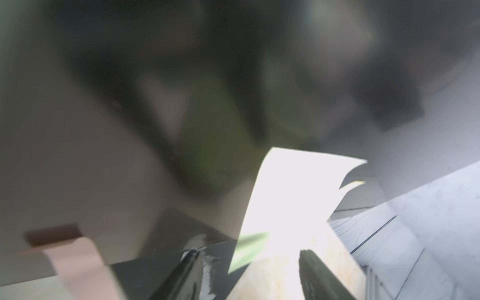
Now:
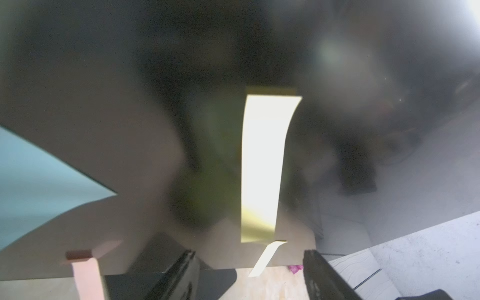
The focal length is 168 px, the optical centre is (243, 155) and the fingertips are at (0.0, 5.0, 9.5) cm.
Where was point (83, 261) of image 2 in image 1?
[65, 244]
